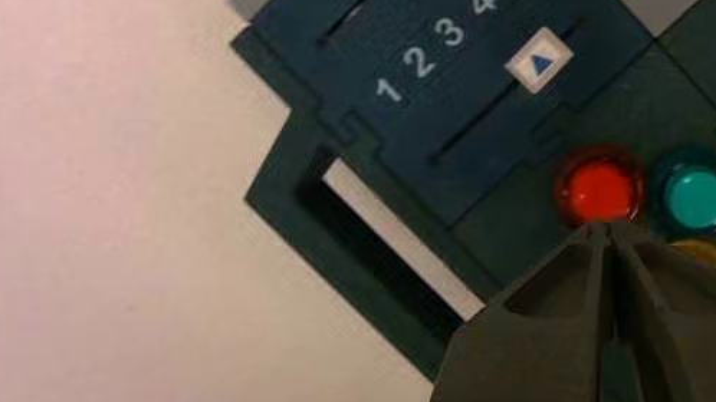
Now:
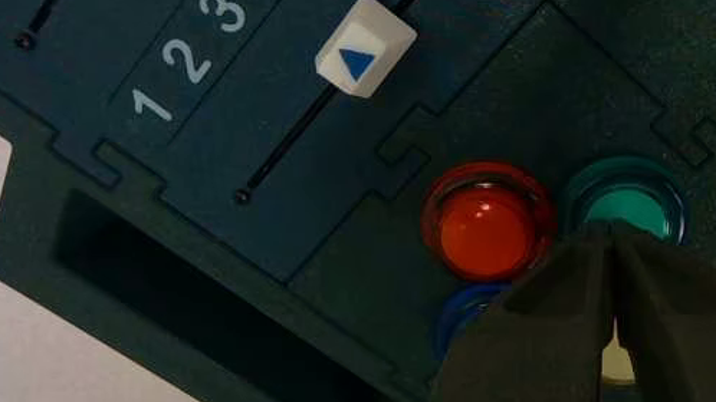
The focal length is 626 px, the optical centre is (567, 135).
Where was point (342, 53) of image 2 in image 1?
[533, 59]
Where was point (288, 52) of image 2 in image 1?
[486, 61]
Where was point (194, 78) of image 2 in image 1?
[421, 74]
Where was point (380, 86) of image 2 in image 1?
[541, 89]
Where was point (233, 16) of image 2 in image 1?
[455, 35]
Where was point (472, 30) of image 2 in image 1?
[605, 56]
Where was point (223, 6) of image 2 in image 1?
[450, 28]
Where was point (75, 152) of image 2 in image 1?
[330, 118]
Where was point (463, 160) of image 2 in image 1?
[588, 144]
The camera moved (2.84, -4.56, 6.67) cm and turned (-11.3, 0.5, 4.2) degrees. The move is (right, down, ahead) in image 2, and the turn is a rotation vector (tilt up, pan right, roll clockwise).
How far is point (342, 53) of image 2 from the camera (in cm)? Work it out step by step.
Match in image 1: (533, 59)
Lens distortion: small
Corrected for the turn = (533, 59) rotated by (11.3, -0.5, -4.2) degrees = (515, -68)
Shift in x = 515 − 342 = 173 px
Pixels from centre = 515 − 567 = -52 px
Depth = (focal length × move right − pixels from centre × move ahead) / shift = (626 × 2.84 − (-52) × 6.67) / 173 = (1777.84 − (-346.84)) / 173 = 2124.68 / 173 = 12.3 cm
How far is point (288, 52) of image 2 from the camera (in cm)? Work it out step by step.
Match in image 1: (486, 61)
Lens distortion: small
Corrected for the turn = (486, 61) rotated by (11.3, -0.5, -4.2) degrees = (467, -62)
Shift in x = 467 − 288 = 179 px
Pixels from centre = 467 − 567 = -100 px
Depth = (focal length × move right − pixels from centre × move ahead) / shift = (626 × 2.84 − (-100) × 6.67) / 179 = (1777.84 − (-667)) / 179 = 2444.84 / 179 = 13.7 cm
